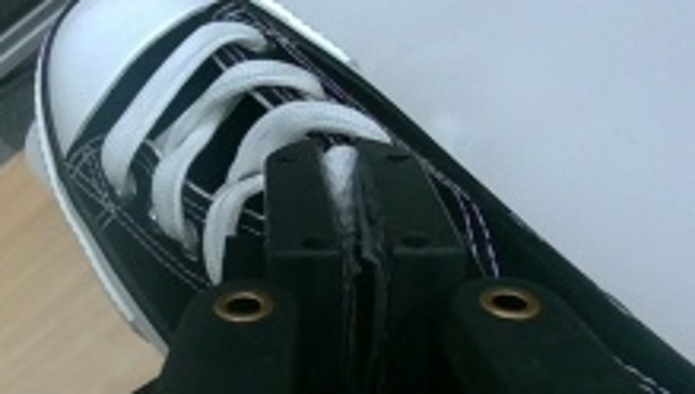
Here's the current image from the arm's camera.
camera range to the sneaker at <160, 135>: 154 millimeters
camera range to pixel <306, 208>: 97 millimeters
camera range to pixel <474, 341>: 74 millimeters
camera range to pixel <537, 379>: 67 millimeters
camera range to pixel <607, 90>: 263 millimeters
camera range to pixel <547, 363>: 69 millimeters
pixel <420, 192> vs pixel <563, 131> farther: Pixel <563, 131>
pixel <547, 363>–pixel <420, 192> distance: 38 millimeters
